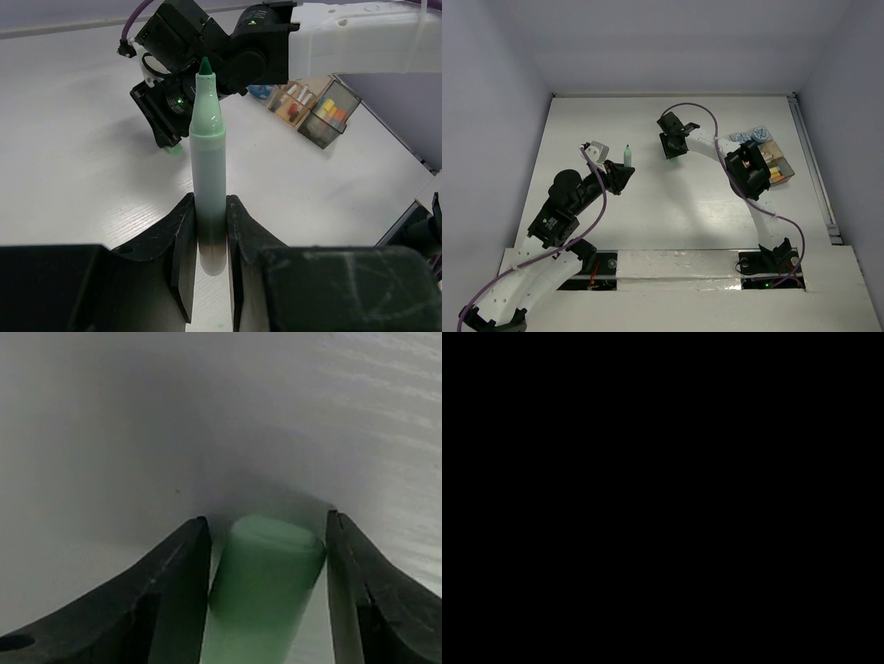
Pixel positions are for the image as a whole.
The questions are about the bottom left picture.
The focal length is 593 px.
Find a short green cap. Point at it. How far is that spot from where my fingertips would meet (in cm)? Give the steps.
Where the fingertips would meet: at (267, 526), depth ≈ 14.9 cm
Short green cap: at (260, 588), depth ≈ 14.0 cm
Ahead = object depth − fingertip depth = 14.0 − 14.9 = -0.9 cm
Right of the fingertips ≈ -0.1 cm
Down from the fingertips ≈ 1.3 cm
Distance = √(ahead² + right² + down²) = √((-0.9)² + (-0.1)² + 1.3²) = 1.6 cm
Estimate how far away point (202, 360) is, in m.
0.137
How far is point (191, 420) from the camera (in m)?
0.142
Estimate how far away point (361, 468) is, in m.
0.147
